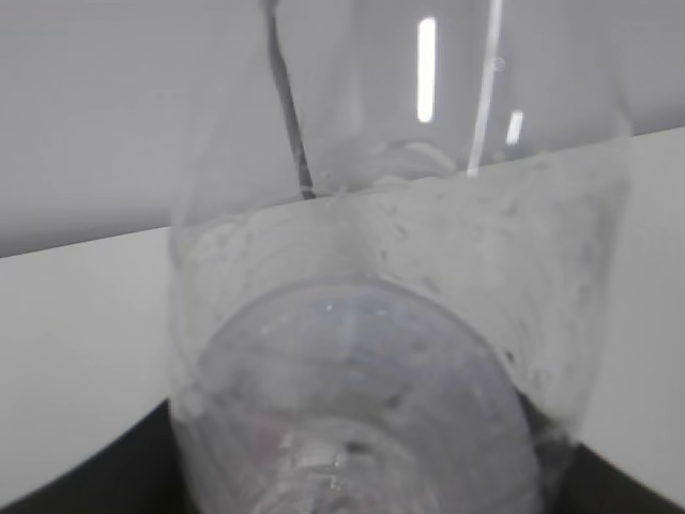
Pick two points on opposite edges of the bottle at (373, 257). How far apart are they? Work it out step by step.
True span ≈ 26.7 cm
Edges: (173, 257), (610, 257)
Span in pixels = 610 - 173 = 437 px
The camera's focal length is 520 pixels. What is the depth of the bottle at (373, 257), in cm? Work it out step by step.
Depth = focal length × true span / span in pixels = 520 × 26.7 / 437 = 31.8 cm
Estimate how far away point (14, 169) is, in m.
0.325
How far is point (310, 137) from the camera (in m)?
0.339
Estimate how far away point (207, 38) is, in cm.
28.4
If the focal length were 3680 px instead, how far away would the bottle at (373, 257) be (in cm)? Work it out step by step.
Depth = focal length × true span / span in pixels = 3680 × 26.7 / 437 = 224.8 cm
